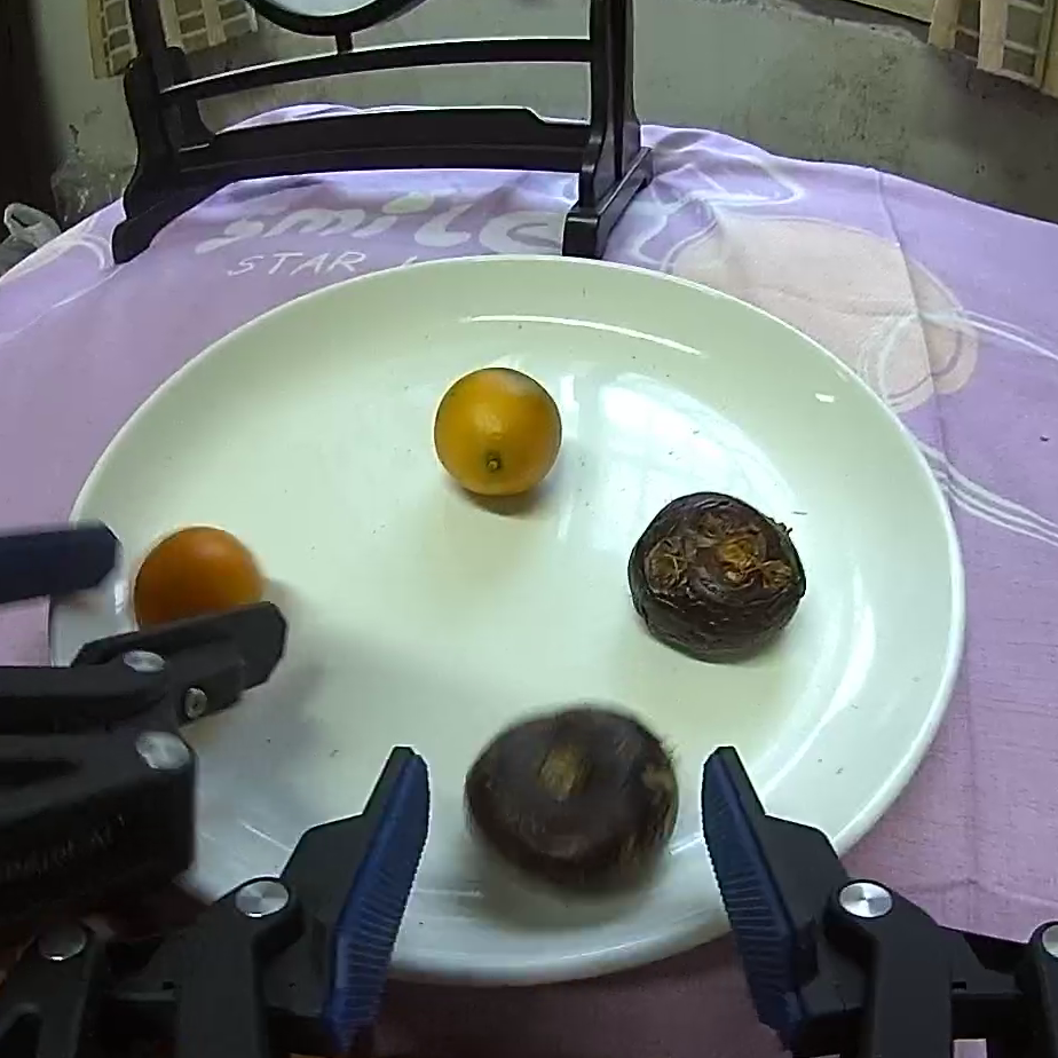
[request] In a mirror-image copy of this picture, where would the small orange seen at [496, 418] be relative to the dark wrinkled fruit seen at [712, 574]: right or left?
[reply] right
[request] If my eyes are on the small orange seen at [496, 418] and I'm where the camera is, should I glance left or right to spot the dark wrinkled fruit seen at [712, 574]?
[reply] right
